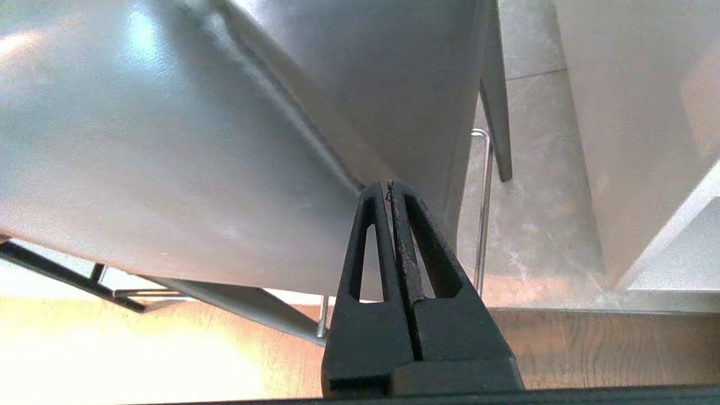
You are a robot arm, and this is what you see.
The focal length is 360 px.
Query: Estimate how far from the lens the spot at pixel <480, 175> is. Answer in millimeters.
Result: 815mm.
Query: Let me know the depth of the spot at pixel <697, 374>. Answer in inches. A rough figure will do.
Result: 21in.
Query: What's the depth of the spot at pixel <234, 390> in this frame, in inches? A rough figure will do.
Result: 33in.
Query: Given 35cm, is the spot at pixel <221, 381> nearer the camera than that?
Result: No.
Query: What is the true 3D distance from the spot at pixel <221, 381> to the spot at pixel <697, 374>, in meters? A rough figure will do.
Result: 0.90m.
